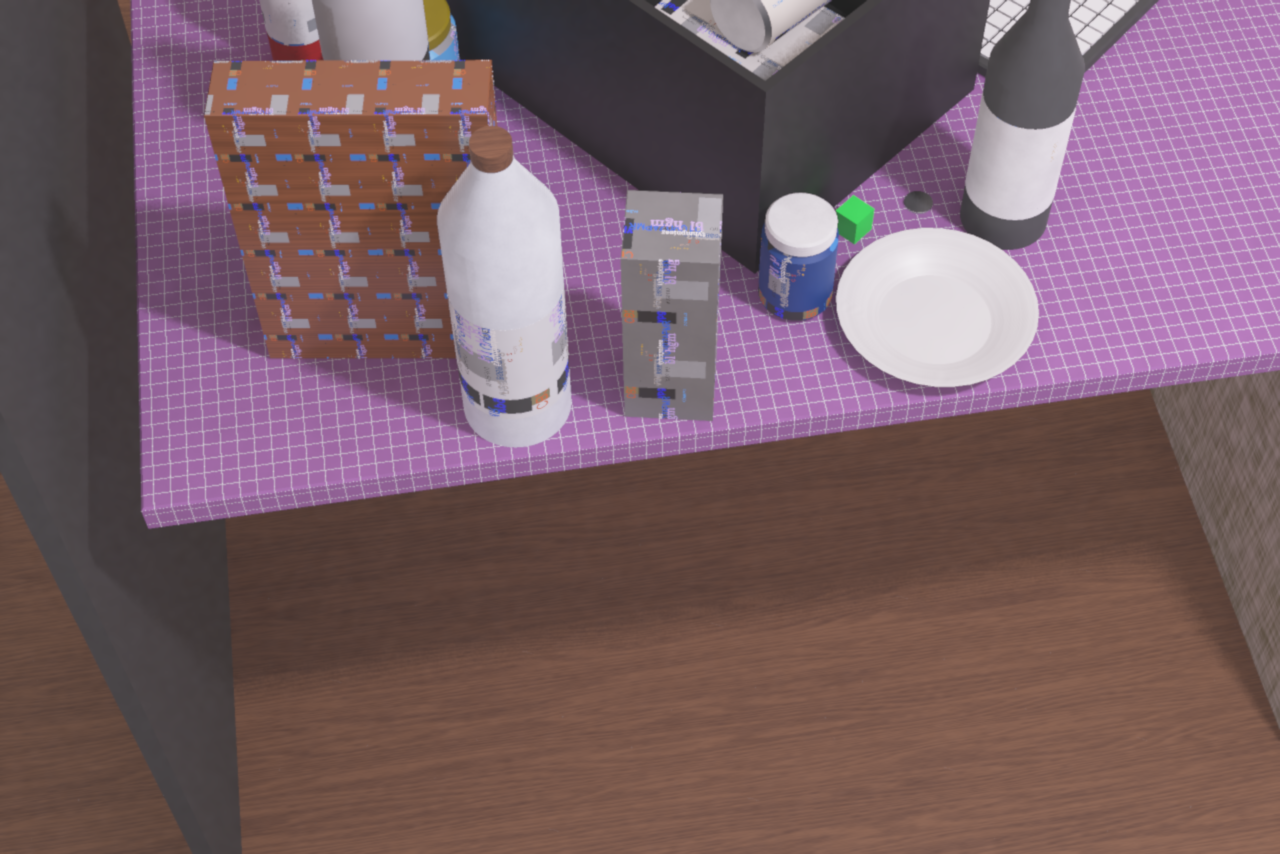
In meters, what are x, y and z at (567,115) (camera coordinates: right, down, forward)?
(-0.064, -0.277, 1.751)

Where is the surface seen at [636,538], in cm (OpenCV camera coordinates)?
(-0.4, 14.3, 252.6)

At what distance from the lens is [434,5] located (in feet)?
5.715

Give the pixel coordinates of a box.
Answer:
(346, 196)

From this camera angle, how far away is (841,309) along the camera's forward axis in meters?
1.636

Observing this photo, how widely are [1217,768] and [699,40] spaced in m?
1.244

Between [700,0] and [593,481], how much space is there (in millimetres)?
885

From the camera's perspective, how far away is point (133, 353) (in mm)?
2015

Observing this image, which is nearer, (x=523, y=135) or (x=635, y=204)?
(x=635, y=204)

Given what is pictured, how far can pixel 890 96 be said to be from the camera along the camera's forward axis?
1.680m

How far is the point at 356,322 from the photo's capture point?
1.598 meters

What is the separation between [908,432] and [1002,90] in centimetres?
109.4

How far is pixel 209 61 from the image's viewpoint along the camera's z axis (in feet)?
6.027

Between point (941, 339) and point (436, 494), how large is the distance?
107.3 cm

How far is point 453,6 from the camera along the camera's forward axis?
177.8 cm

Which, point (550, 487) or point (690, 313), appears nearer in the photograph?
point (690, 313)

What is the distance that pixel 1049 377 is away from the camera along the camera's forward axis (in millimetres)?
1622
